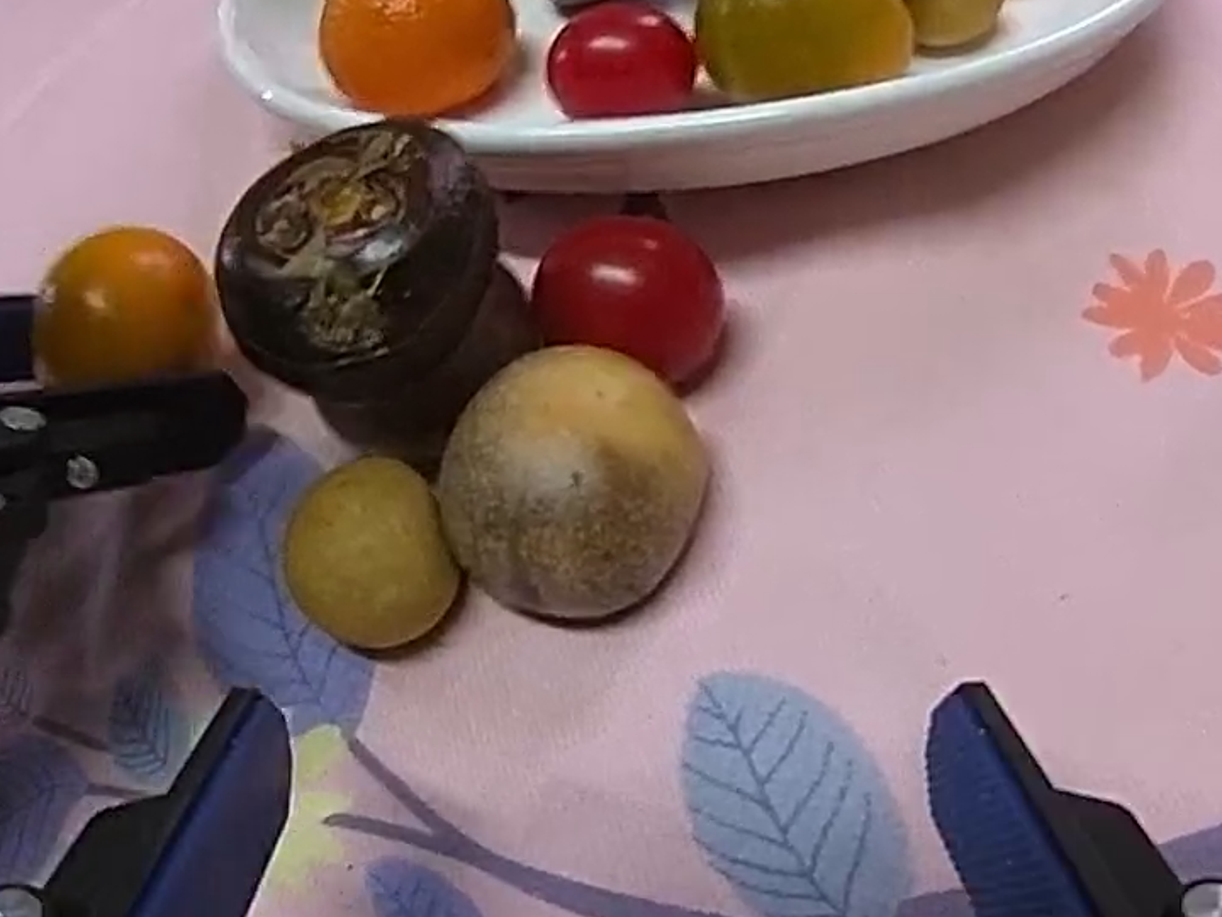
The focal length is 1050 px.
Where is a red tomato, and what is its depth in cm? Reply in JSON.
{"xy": [630, 301], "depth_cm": 16.8}
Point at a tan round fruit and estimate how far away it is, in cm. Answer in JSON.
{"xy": [574, 483], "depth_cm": 14.3}
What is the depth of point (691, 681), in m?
0.148
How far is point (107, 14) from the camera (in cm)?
34.4
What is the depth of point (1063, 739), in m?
0.130
